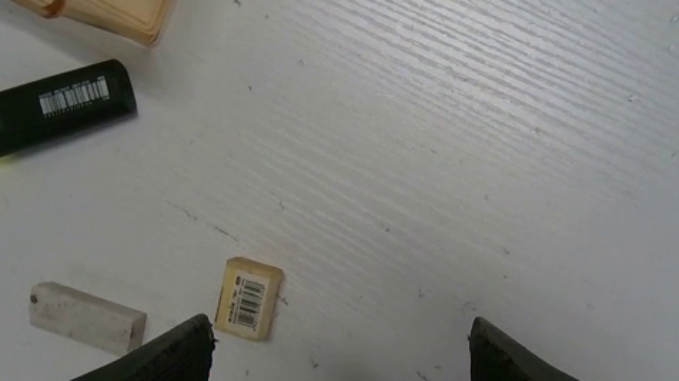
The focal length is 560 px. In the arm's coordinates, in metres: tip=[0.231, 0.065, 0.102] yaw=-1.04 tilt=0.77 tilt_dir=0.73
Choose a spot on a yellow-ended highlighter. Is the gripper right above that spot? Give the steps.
Yellow-ended highlighter: pixel (2, 123)
Where the gripper would land: (388, 276)
Gap right in the picture ≈ -0.173 m
Gap up in the picture ≈ 0.065 m
Picture right, in the arm's axes = (cos(yaw), sin(yaw)) = (cos(-1.04), sin(-1.04)) = (0.506, -0.862)
Picture up, in the arm's axes = (-sin(yaw), cos(yaw)) = (0.862, 0.506)
Move = gap right × picture right + gap up × picture up = -0.173 × (0.506, -0.862) + 0.065 × (0.862, 0.506) = (-0.032, 0.182) m
Goal = tip + move = (0.231, 0.065) + (-0.032, 0.182) = (0.199, 0.247) m
Length of the move = √((-0.032)² + 0.182²) = 0.185 m
Lined up (within 0.02 m)? 0.185 ≥ 0.02, so no
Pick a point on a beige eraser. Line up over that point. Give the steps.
Beige eraser: pixel (246, 304)
Where the gripper would land: (388, 276)
Gap right in the picture ≈ -0.060 m
Gap up in the picture ≈ -0.012 m
Picture right, in the arm's axes = (cos(yaw), sin(yaw)) = (cos(-1.04), sin(-1.04)) = (0.506, -0.862)
Picture up, in the arm's axes = (-sin(yaw), cos(yaw)) = (0.862, 0.506)
Move = gap right × picture right + gap up × picture up = -0.060 × (0.506, -0.862) + (-0.012) × (0.862, 0.506) = (-0.041, 0.046) m
Goal = tip + move = (0.231, 0.065) + (-0.041, 0.046) = (0.190, 0.111) m
Length of the move = √((-0.041)² + 0.046²) = 0.062 m
Lined up to begin with (within 0.02 m)? 0.062 ≥ 0.02, so no
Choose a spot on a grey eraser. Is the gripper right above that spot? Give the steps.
Grey eraser: pixel (100, 323)
Where the gripper would land: (388, 276)
Gap right in the picture ≈ -0.134 m
Gap up in the picture ≈ -0.026 m
Picture right, in the arm's axes = (cos(yaw), sin(yaw)) = (cos(-1.04), sin(-1.04)) = (0.506, -0.862)
Picture up, in the arm's axes = (-sin(yaw), cos(yaw)) = (0.862, 0.506)
Move = gap right × picture right + gap up × picture up = -0.134 × (0.506, -0.862) + (-0.026) × (0.862, 0.506) = (-0.090, 0.102) m
Goal = tip + move = (0.231, 0.065) + (-0.090, 0.102) = (0.141, 0.167) m
Length of the move = √((-0.090)² + 0.102²) = 0.136 m
Lined up (within 0.02 m)? 0.136 ≥ 0.02, so no
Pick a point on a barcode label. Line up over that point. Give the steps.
Barcode label: pixel (79, 94)
Where the gripper would land: (388, 276)
Gap right in the picture ≈ -0.135 m
Gap up in the picture ≈ 0.077 m
Picture right, in the arm's axes = (cos(yaw), sin(yaw)) = (cos(-1.04), sin(-1.04)) = (0.506, -0.862)
Picture up, in the arm's axes = (-sin(yaw), cos(yaw)) = (0.862, 0.506)
Move = gap right × picture right + gap up × picture up = -0.135 × (0.506, -0.862) + 0.077 × (0.862, 0.506) = (-0.002, 0.155) m
Goal = tip + move = (0.231, 0.065) + (-0.002, 0.155) = (0.229, 0.220) m
Length of the move = √((-0.002)² + 0.155²) = 0.155 m
Lined up to begin with (within 0.02 m)? 0.155 ≥ 0.02, so no
